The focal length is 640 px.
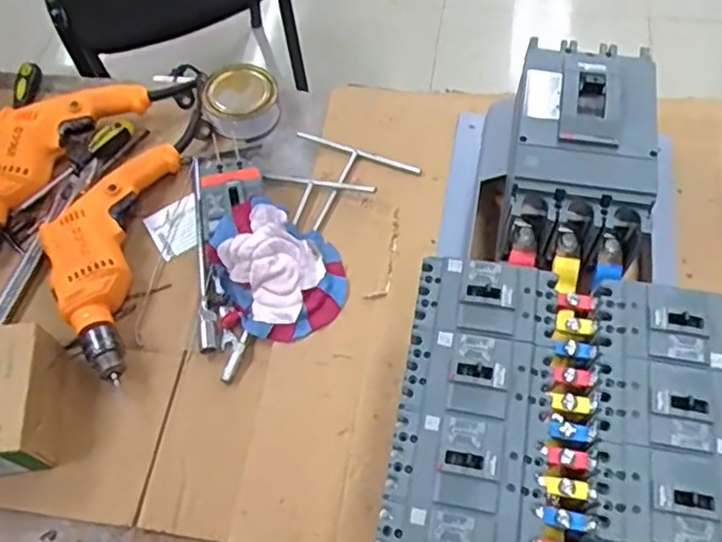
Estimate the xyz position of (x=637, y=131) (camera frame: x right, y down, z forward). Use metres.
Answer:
(0.288, -0.145, 0.668)

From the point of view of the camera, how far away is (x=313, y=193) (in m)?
0.843

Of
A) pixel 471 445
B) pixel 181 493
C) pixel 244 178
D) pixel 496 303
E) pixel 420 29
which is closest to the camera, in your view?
pixel 471 445

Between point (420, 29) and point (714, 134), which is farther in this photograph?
point (420, 29)

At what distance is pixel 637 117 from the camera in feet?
2.219

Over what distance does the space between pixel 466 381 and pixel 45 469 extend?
484 millimetres

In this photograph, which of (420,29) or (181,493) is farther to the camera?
(420,29)

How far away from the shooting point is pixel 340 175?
2.804 ft

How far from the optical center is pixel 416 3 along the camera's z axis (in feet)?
6.563

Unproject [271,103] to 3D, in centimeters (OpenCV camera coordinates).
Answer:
(-12.6, -23.5, 90.5)

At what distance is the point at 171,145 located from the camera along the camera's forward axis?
2.946 ft

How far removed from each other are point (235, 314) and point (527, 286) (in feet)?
1.159

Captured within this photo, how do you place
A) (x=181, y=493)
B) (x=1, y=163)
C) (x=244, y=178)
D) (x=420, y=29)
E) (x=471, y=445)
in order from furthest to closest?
(x=420, y=29), (x=1, y=163), (x=244, y=178), (x=181, y=493), (x=471, y=445)

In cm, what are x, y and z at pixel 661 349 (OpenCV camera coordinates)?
(25.8, 6.7, 55.2)

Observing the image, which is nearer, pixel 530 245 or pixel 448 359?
pixel 448 359

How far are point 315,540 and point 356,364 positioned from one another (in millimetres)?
192

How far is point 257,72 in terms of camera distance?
0.898 metres

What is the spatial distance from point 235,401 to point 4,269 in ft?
1.275

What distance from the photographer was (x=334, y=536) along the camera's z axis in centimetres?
66.1

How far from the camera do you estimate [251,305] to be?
2.498ft

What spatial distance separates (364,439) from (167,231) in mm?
378

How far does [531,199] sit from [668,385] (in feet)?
0.753

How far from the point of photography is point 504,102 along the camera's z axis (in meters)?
0.881
